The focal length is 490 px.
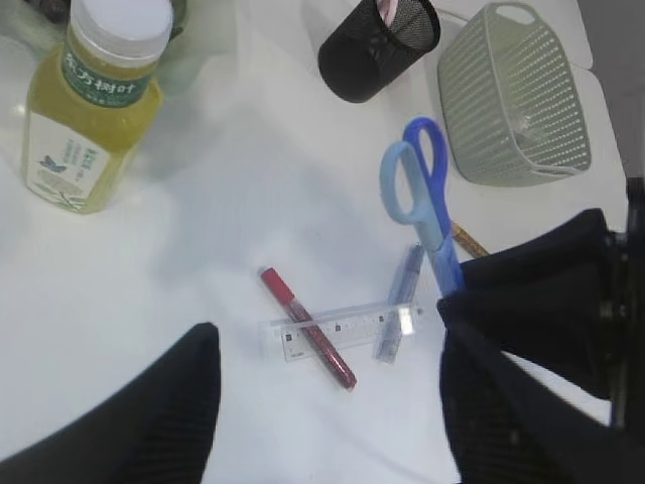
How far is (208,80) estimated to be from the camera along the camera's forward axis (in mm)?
459

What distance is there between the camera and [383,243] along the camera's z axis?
0.513 m

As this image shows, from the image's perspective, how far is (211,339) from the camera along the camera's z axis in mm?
108

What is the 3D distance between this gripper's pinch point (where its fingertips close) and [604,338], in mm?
118

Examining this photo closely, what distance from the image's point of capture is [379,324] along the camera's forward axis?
478 millimetres

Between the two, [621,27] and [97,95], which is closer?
[97,95]

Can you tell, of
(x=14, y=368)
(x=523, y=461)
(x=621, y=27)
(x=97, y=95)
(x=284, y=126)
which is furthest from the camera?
(x=621, y=27)

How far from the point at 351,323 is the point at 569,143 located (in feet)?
1.229

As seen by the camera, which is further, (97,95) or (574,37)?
(574,37)

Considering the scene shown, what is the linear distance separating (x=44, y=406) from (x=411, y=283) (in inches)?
12.94

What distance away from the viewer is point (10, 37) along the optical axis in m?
0.377

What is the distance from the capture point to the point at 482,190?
0.621m

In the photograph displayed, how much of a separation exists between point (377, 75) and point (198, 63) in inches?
7.21

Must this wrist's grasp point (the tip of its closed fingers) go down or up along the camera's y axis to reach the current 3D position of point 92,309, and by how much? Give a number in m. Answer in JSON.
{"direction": "down", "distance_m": 0.029}

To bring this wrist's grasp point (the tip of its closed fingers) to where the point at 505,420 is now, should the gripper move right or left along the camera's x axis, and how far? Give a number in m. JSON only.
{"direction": "right", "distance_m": 0.028}

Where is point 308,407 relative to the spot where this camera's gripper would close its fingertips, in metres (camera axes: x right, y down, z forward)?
(-0.015, 0.123, 0.300)

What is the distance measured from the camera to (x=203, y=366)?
4.06 inches

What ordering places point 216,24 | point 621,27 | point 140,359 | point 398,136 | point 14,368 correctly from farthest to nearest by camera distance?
point 621,27 > point 398,136 > point 216,24 > point 140,359 > point 14,368

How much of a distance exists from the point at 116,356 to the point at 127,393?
30.0 cm

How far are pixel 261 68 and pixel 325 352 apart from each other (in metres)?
0.282

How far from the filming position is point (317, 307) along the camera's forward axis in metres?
0.452

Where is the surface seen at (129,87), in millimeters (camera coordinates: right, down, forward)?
(-94, -66, 241)

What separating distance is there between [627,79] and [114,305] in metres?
1.427

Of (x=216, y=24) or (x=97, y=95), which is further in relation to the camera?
(x=216, y=24)

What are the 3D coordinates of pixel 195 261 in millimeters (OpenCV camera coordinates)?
(-105, 30, 404)

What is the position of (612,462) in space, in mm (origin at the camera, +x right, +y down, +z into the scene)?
(38, 31, 65)

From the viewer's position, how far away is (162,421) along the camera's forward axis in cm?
8.2
